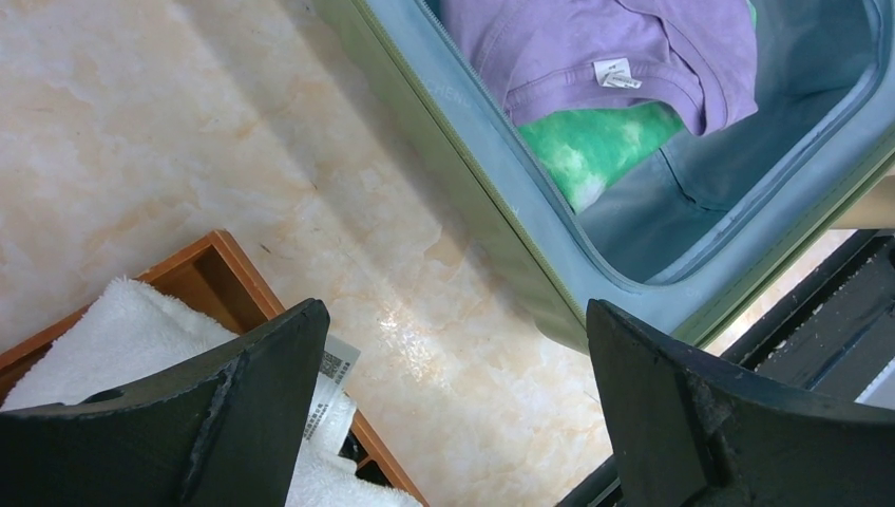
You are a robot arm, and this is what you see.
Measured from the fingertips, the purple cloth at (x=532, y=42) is 22.5 cm away.
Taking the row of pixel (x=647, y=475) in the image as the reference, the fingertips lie above it.
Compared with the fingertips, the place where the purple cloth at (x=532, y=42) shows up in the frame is higher.
